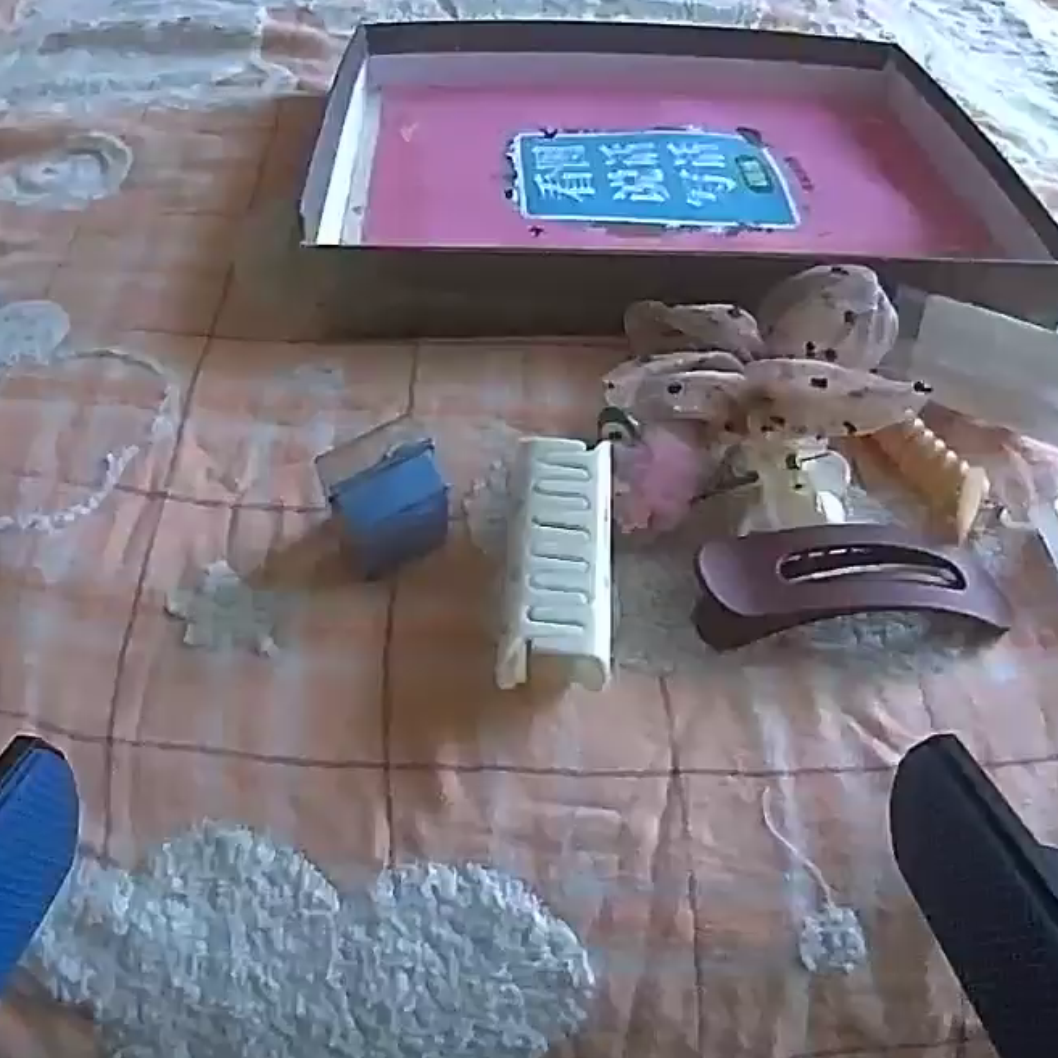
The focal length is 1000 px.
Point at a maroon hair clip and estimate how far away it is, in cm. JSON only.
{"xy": [852, 590], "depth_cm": 26.7}
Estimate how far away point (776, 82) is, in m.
0.500
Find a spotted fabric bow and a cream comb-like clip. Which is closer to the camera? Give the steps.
Spotted fabric bow: at (752, 374), depth ~ 29.1 cm
Cream comb-like clip: at (557, 562), depth ~ 25.6 cm
Comparison: 25.6 < 29.1
Closer to the camera: cream comb-like clip
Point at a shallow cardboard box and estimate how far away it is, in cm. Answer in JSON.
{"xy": [691, 290], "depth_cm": 33.9}
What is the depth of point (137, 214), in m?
0.414
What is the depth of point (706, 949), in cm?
22.8
